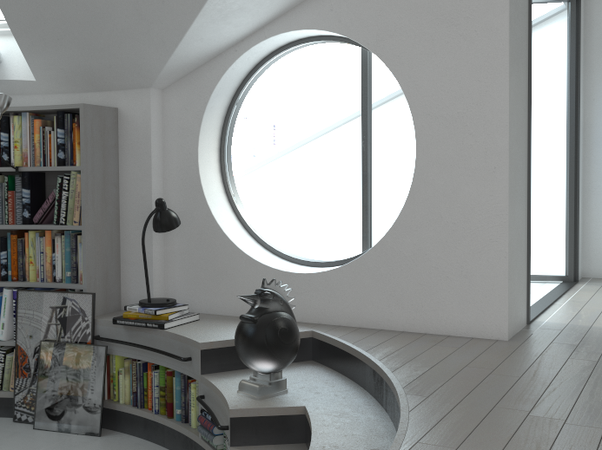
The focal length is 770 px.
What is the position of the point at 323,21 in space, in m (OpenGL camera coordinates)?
(0.13, 1.20, -4.53)

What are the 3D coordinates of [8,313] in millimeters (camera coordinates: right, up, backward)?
(-1937, -586, -5034)

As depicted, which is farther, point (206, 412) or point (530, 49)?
point (530, 49)

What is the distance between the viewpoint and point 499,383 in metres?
3.27

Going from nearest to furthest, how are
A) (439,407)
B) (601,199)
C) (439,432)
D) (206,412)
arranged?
(439,432), (439,407), (206,412), (601,199)

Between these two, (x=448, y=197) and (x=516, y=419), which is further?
(x=448, y=197)

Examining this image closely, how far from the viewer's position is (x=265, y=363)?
11.9ft

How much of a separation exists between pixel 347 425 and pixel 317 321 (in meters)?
1.42

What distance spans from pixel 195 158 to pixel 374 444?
2538mm

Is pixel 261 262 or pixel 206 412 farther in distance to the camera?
pixel 261 262

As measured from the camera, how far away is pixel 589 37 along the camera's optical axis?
6708 mm

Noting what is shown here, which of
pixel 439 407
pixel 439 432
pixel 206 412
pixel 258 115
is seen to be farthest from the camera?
pixel 258 115

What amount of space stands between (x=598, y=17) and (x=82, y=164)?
180 inches

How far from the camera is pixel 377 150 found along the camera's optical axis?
4167 centimetres

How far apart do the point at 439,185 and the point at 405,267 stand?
0.51 meters

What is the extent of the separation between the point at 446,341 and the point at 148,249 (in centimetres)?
205

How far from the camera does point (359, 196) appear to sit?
2485 cm

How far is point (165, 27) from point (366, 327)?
2086 millimetres

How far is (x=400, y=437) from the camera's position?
2.59 m

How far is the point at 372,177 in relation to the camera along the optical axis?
41.7 m

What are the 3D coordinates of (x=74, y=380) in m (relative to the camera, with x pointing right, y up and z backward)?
(-1.41, -0.97, -4.77)

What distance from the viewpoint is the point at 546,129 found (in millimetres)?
27603

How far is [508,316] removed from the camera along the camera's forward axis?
4160 mm
